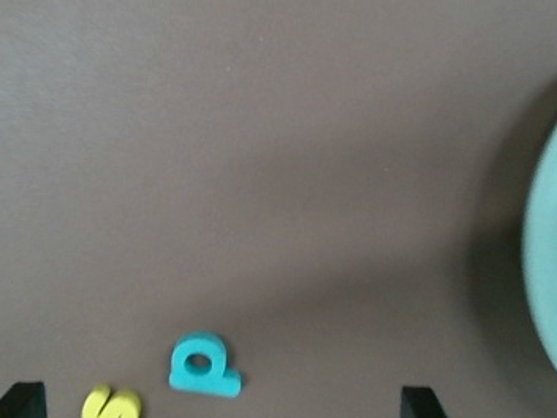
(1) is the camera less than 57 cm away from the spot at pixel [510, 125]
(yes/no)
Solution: yes
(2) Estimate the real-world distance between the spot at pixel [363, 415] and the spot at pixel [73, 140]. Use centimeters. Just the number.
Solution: 17.9
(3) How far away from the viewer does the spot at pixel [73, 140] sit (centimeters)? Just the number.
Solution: 25.9
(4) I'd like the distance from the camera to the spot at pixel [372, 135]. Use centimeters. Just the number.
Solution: 26.3
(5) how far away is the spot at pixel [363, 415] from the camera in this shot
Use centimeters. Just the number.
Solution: 28.5
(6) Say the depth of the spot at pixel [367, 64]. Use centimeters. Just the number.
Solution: 25.7
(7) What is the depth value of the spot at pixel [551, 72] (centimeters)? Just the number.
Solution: 26.1
